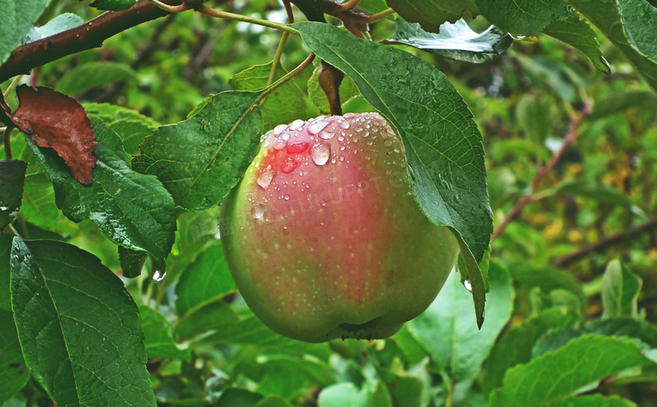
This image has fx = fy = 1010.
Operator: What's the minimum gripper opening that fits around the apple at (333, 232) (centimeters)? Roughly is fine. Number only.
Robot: 8
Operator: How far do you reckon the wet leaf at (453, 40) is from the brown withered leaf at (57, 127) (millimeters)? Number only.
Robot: 143
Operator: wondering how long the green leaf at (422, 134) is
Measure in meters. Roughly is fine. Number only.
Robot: 0.10
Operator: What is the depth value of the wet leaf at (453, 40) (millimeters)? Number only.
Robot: 363
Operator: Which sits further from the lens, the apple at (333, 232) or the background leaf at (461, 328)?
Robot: background leaf
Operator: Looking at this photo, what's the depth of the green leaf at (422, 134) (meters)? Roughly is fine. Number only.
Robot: 0.30
